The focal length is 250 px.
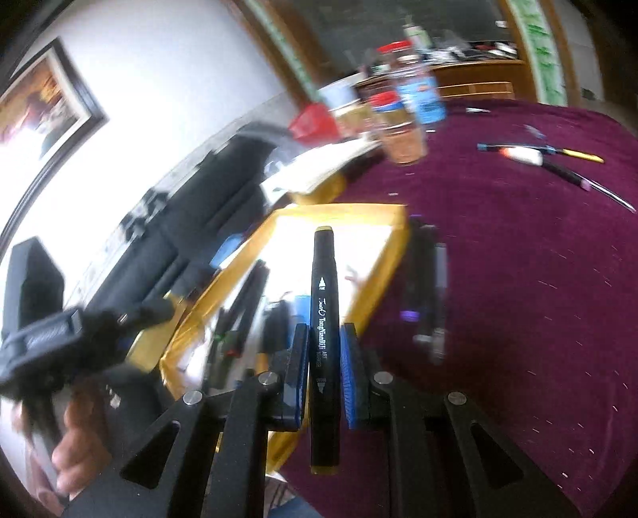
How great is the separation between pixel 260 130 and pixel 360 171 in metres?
1.10

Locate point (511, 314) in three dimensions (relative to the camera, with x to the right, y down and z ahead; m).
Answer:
(0.167, 0.040, 0.163)

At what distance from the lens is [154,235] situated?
987 millimetres

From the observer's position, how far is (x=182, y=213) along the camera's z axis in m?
1.07

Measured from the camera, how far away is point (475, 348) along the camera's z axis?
16.5cm

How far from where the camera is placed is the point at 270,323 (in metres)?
0.28

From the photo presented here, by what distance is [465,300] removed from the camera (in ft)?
0.65

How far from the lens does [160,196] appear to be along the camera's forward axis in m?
1.05

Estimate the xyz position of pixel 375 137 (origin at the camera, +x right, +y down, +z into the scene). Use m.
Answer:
(0.105, -0.252, 0.411)

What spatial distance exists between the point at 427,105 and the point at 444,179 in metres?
0.23

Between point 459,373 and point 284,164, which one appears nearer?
point 459,373

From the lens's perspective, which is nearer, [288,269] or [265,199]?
[288,269]

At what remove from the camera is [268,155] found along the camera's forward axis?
1.28 meters

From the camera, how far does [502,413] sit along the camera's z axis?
12.0 cm

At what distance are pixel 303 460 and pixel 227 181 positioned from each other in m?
1.31

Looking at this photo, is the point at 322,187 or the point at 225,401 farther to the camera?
the point at 322,187

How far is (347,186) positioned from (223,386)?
38.4cm
